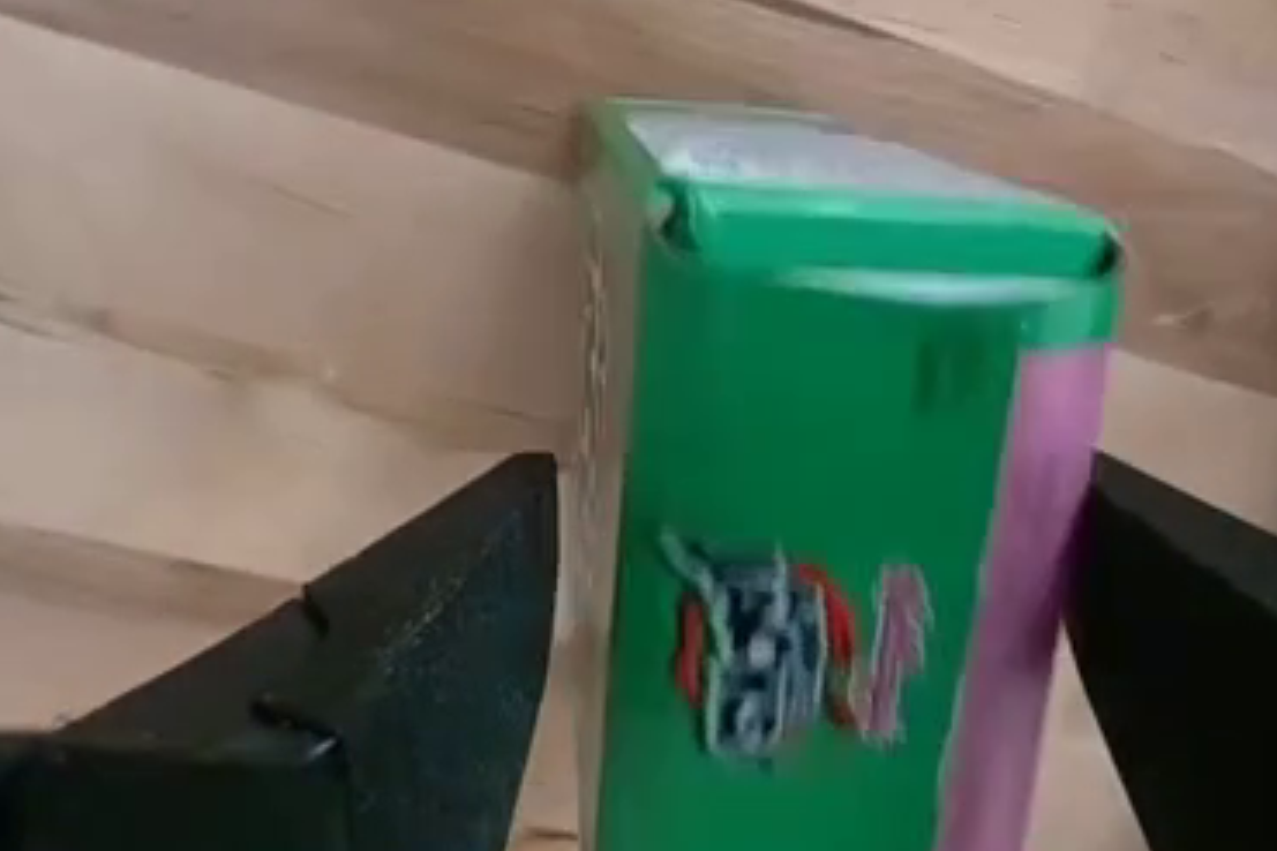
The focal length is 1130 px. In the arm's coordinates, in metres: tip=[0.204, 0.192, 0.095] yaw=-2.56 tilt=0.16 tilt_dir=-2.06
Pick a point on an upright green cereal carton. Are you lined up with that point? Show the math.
Upright green cereal carton: at (846, 548)
Where the gripper would land: (819, 495)
Error right in the image ≈ -0.003 m
Error up in the image ≈ 0.004 m
Image right, in the arm's axes = (cos(yaw), sin(yaw)) = (cos(-2.56), sin(-2.56)) = (-0.836, -0.549)
Image up, in the arm's axes = (-sin(yaw), cos(yaw)) = (0.549, -0.836)
Move = error right × image right + error up × image up = -0.003 × (-0.836, -0.549) + 0.004 × (0.549, -0.836) = (0.005, -0.002) m
Target = tip + move = (0.204, 0.192) + (0.005, -0.002) = (0.209, 0.190) m
Length of the move = √(0.005² + (-0.002)²) = 0.005 m
Lined up (within 0.02 m)? 0.005 < 0.02, so yes
